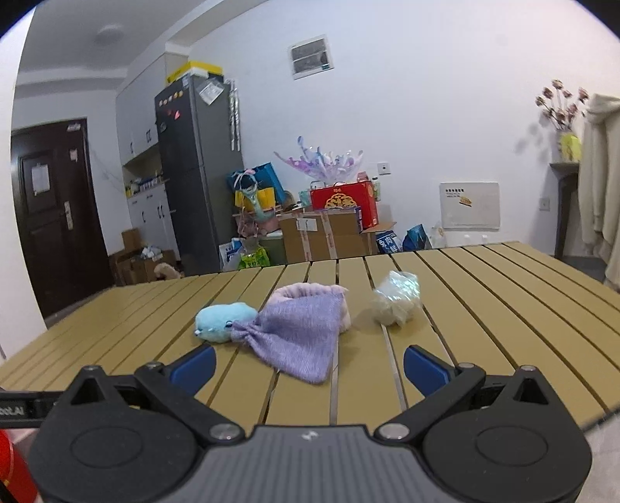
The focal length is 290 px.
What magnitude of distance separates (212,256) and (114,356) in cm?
198.4

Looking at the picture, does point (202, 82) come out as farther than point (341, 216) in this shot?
Yes

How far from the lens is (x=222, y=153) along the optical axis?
2.188 m

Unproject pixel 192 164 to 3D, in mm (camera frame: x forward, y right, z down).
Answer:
(2034, -956, -914)

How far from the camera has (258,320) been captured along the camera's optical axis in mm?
327

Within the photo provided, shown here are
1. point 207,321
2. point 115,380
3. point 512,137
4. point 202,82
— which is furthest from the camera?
point 202,82

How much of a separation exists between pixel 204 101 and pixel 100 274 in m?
2.335

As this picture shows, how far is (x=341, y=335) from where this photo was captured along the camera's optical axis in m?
0.341

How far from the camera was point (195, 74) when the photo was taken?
1.800 metres

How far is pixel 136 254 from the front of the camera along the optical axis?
297.4cm

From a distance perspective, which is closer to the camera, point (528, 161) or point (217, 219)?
point (528, 161)

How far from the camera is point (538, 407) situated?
51mm

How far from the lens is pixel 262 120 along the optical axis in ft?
7.294

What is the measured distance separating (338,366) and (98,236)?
3602 millimetres

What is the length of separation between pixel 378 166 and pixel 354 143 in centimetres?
25.3

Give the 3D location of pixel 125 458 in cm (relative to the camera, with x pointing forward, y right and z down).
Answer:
(3.9, -3.6, 3.5)

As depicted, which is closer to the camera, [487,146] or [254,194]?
[487,146]

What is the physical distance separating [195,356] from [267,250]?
2.176 metres

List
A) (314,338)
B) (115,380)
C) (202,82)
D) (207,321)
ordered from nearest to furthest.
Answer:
1. (115,380)
2. (314,338)
3. (207,321)
4. (202,82)

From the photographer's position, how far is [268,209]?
2169 mm

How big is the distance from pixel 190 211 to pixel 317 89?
4.728 feet

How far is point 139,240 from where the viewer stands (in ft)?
10.174

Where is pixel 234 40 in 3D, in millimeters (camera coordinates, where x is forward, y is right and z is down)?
(1990, -744, -2312)
